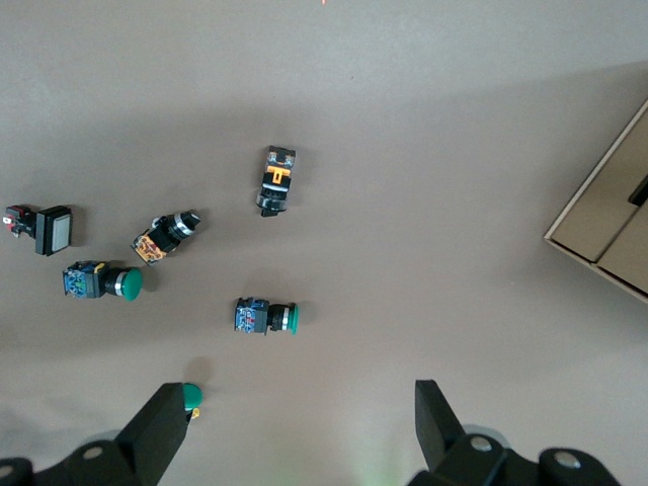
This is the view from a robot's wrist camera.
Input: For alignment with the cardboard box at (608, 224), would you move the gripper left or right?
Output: Right
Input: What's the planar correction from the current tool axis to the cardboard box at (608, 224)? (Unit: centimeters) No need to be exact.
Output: Right by 32 cm; up by 5 cm
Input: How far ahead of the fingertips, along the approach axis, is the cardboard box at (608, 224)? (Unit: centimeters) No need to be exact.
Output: Around 26 cm
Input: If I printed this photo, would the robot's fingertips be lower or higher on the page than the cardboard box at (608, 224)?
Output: Lower
